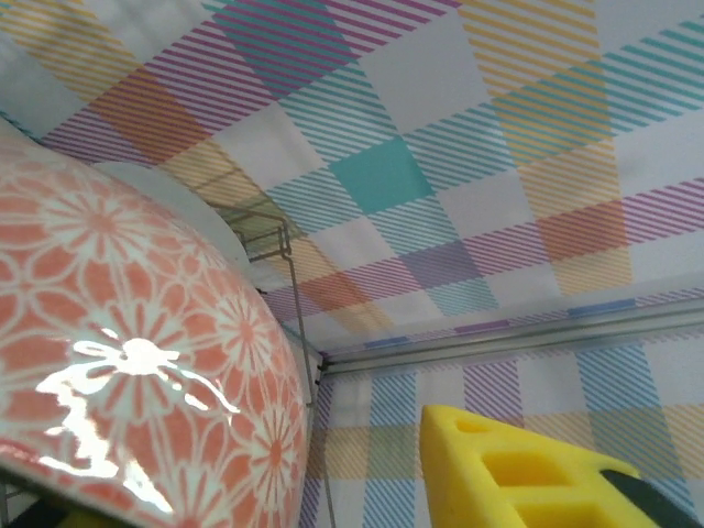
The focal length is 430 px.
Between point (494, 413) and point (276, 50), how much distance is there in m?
0.591

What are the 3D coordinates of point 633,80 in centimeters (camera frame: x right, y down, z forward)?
(23.9, -15.3, 35.5)

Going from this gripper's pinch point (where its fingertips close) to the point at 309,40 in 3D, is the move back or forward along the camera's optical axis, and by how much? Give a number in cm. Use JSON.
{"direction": "forward", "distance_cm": 26.4}

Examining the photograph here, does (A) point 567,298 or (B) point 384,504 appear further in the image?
(B) point 384,504

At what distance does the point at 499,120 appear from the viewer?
1.310ft

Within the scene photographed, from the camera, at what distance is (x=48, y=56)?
15.39 inches

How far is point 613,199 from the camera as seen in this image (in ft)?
1.512

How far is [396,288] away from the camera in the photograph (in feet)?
2.123

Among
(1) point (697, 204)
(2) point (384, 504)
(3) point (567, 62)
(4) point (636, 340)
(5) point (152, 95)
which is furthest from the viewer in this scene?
(2) point (384, 504)

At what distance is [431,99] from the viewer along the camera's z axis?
15.34 inches

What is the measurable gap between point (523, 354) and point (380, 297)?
254 millimetres

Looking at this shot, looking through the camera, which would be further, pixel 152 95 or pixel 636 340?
pixel 636 340

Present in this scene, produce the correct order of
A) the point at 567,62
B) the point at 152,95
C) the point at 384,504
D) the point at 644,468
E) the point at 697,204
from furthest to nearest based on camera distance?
1. the point at 384,504
2. the point at 644,468
3. the point at 697,204
4. the point at 152,95
5. the point at 567,62

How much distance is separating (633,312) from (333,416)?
0.528m

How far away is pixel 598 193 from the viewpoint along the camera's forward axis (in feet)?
1.496

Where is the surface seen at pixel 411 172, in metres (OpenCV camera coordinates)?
(0.070, -0.099, 0.461)

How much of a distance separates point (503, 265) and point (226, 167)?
37.2 centimetres

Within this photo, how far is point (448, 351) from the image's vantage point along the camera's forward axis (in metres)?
0.744

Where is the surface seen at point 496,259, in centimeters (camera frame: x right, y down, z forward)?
(19.8, -0.8, 56.5)

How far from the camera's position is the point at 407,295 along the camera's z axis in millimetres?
659

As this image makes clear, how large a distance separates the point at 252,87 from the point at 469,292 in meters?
0.409

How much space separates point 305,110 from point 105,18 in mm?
182

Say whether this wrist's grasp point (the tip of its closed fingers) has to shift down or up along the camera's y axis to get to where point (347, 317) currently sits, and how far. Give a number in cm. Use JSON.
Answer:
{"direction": "down", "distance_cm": 5.3}

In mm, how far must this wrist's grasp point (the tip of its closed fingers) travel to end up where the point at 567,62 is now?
372

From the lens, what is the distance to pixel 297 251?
59.7 centimetres

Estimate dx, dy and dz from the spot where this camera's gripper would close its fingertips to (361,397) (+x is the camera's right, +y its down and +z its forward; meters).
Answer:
(0.028, 0.213, 0.718)
